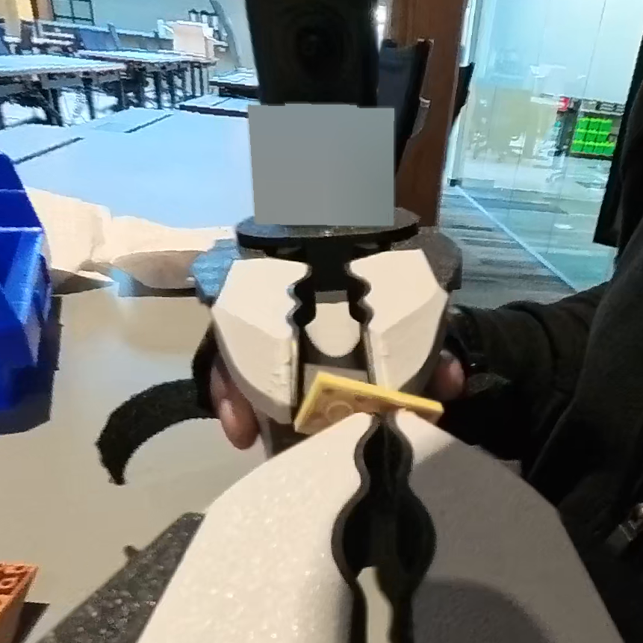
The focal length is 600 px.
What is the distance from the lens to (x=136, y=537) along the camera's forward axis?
0.257 meters

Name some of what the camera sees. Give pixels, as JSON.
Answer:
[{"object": "thin tan plate", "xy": [364, 405]}]

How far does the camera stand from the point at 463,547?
8.1 centimetres

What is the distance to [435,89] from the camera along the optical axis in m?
1.662

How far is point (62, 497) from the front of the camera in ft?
0.922

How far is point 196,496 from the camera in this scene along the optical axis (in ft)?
0.934

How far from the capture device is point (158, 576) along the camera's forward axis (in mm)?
80

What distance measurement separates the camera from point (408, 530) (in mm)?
96

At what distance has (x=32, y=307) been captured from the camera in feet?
1.250
